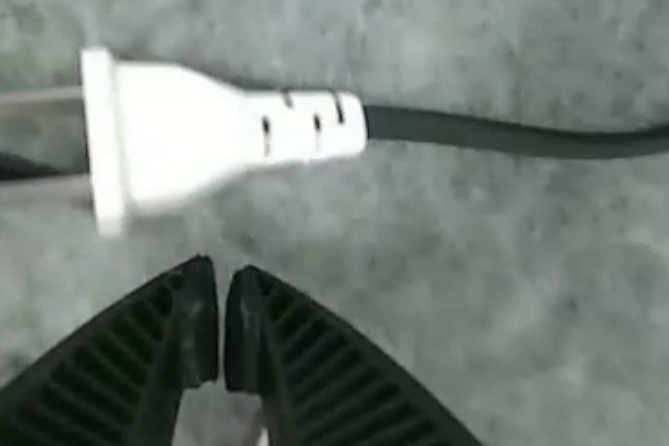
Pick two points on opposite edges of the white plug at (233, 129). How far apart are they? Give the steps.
Real size ≈ 4.8 cm
Edges: (89, 143), (364, 118)
Size in the image = √((364 - 89)² + (143 - 118)²) = 276 px
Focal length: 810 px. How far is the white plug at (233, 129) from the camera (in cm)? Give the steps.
Distance from the camera = focal length · real size / size in the image = 810 · 4.8 / 276 = 14.1 cm
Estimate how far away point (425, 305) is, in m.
0.166
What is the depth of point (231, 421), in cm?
16.1
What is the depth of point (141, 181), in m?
0.132
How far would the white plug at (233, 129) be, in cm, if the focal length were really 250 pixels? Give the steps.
Distance from the camera = focal length · real size / size in the image = 250 · 4.8 / 276 = 4.3 cm
